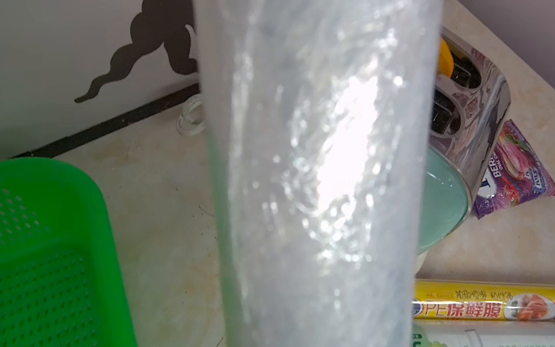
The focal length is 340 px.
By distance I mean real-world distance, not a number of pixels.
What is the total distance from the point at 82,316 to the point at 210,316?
0.116m

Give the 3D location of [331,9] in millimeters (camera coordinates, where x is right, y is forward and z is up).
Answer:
(7, 44, 20)

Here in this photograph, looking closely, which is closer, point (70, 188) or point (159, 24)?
point (70, 188)

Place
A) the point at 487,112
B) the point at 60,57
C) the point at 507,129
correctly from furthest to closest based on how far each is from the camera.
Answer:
the point at 507,129
the point at 60,57
the point at 487,112

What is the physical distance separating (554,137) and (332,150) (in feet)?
2.174

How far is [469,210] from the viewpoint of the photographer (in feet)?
0.844

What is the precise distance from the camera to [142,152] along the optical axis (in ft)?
1.406

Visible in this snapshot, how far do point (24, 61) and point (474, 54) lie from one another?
0.444 meters

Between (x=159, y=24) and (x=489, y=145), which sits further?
(x=159, y=24)

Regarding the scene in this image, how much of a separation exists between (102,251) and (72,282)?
0.097 metres

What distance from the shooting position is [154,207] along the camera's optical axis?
0.399m

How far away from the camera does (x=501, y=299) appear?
349 millimetres

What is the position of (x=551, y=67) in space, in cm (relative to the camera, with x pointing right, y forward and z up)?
(55.9, 61.5, 20.2)

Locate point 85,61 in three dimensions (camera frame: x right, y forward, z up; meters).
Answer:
(-0.212, 0.403, 0.119)

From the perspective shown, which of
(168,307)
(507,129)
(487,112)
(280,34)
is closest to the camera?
(280,34)

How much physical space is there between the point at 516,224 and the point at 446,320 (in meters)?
0.200

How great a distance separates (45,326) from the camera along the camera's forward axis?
1.107 ft

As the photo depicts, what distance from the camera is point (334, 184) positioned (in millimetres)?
49

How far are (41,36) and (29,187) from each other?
0.478ft

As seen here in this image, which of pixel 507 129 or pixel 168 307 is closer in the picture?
pixel 168 307

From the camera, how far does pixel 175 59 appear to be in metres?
0.467

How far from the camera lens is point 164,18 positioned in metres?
0.418

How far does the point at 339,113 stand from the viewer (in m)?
0.047
